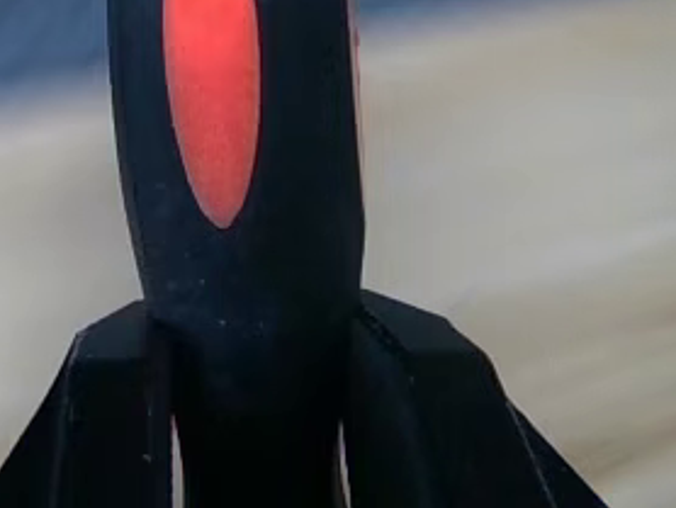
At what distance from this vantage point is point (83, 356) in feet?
0.260

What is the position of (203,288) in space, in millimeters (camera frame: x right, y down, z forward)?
(-13, 3, 88)

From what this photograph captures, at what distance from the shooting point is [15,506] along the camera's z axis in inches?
2.63

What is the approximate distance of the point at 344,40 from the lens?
93 mm

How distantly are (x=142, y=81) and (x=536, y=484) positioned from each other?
0.049 meters

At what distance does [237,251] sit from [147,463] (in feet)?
0.081

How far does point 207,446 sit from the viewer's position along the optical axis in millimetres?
91

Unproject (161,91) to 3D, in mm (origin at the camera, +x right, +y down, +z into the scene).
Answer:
(-16, -15, 87)

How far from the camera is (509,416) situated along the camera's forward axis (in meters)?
0.077

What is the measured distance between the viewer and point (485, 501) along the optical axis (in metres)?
0.070

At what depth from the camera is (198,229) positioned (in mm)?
88

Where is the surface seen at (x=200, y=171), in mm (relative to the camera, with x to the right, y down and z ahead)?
(-13, -8, 87)

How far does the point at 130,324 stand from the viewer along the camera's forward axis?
0.292ft

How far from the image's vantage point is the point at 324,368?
0.091 m
